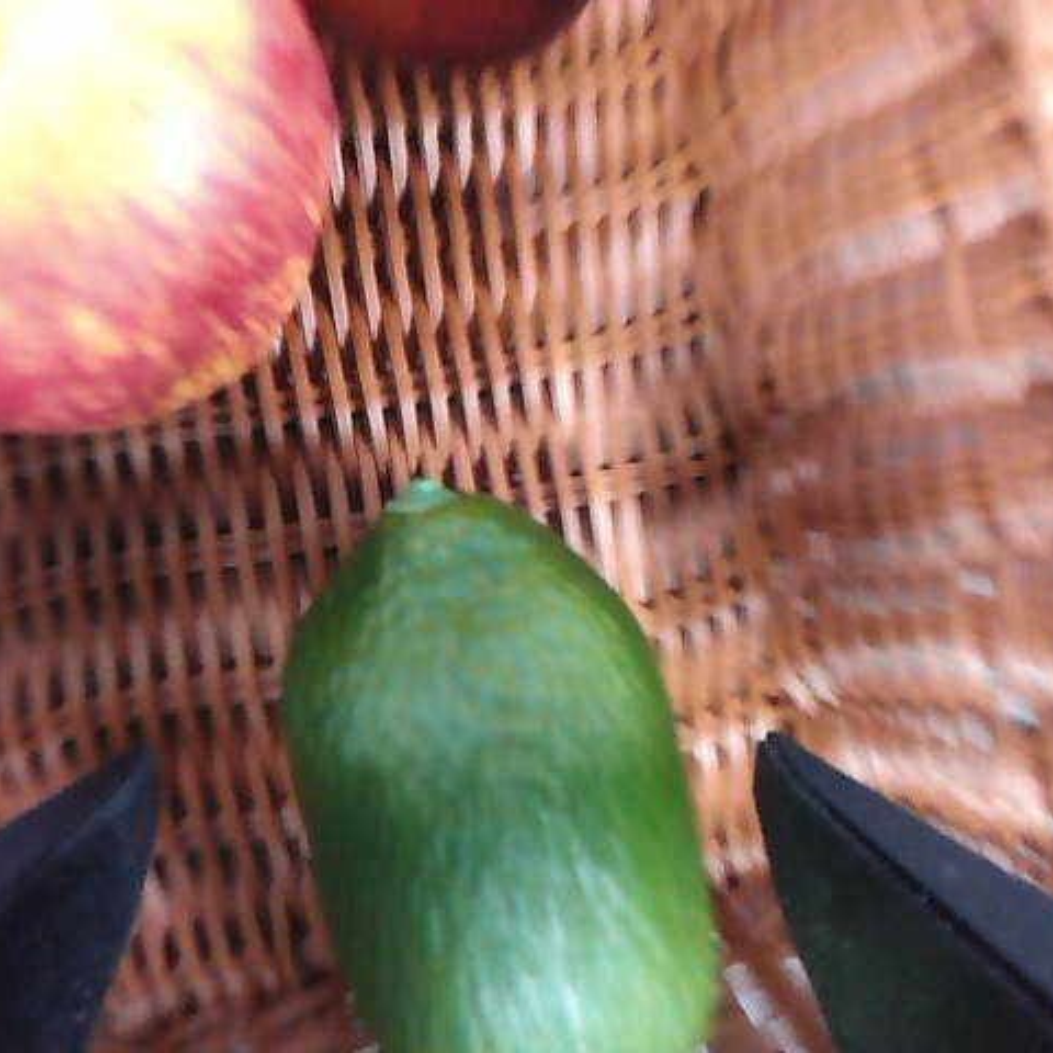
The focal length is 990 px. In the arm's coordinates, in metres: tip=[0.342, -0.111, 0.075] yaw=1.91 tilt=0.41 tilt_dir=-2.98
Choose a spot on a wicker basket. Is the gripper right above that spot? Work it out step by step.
Wicker basket: at (665, 374)
Where the gripper would land: (469, 767)
Gap right in the image ≈ 0.037 m
Gap up in the image ≈ 0.057 m
Image right, in the arm's axes = (cos(yaw), sin(yaw)) = (cos(1.91), sin(1.91)) = (-0.333, 0.943)
Image up, in the arm's axes = (-sin(yaw), cos(yaw)) = (-0.943, -0.333)
Move = gap right × image right + gap up × image up = 0.037 × (-0.333, 0.943) + 0.057 × (-0.943, -0.333) = (-0.066, 0.016) m
Target = tip + move = (0.342, -0.111) + (-0.066, 0.016) = (0.276, -0.095) m
Distance to move = √((-0.066)² + 0.016²) = 0.068 m
Lined up (within 0.02 m)? 0.068 ≥ 0.02, so no
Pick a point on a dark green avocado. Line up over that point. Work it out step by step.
Dark green avocado: at (501, 790)
Where the gripper would land: (469, 767)
Gap right in the image ≈ 0.003 m
Gap up in the image ≈ -0.001 m
Image right, in the arm's axes = (cos(yaw), sin(yaw)) = (cos(1.91), sin(1.91)) = (-0.333, 0.943)
Image up, in the arm's axes = (-sin(yaw), cos(yaw)) = (-0.943, -0.333)
Move = gap right × image right + gap up × image up = 0.003 × (-0.333, 0.943) + (-0.001) × (-0.943, -0.333) = (0.000, 0.003) m
Target = tip + move = (0.342, -0.111) + (0.000, 0.003) = (0.342, -0.108) m
Distance to move = √(0.000² + 0.003²) = 0.003 m
Lined up to begin with (within 0.02 m)? 0.003 < 0.02, so yes
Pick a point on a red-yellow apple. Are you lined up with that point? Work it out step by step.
Red-yellow apple: at (29, 198)
Where the gripper would land: (469, 767)
Gap right in the image ≈ -0.044 m
Gap up in the image ≈ 0.060 m
Image right, in the arm's axes = (cos(yaw), sin(yaw)) = (cos(1.91), sin(1.91)) = (-0.333, 0.943)
Image up, in the arm's axes = (-sin(yaw), cos(yaw)) = (-0.943, -0.333)
Move = gap right × image right + gap up × image up = -0.044 × (-0.333, 0.943) + 0.060 × (-0.943, -0.333) = (-0.042, -0.061) m
Target = tip + move = (0.342, -0.111) + (-0.042, -0.061) = (0.300, -0.172) m
Distance to move = √((-0.042)² + (-0.061)²) = 0.074 m
Lined up (within 0.02 m)? 0.074 ≥ 0.02, so no
